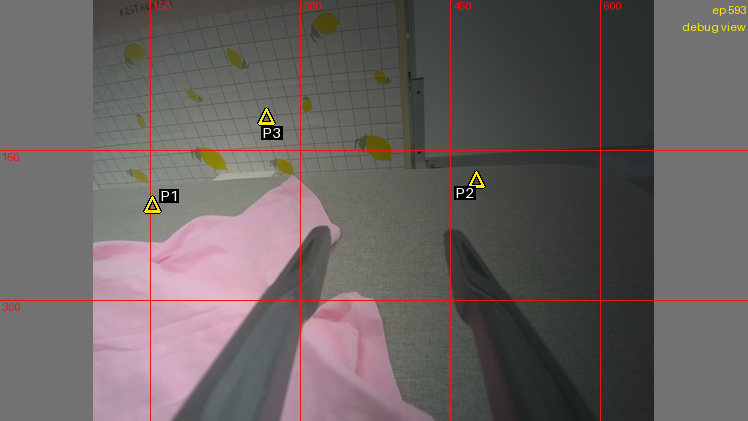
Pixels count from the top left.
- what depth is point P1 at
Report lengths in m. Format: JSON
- {"answer_m": 0.414}
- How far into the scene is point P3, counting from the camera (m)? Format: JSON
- {"answer_m": 0.886}
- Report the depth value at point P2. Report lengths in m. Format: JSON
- {"answer_m": 0.386}
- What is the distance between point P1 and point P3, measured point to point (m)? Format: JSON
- {"answer_m": 0.548}
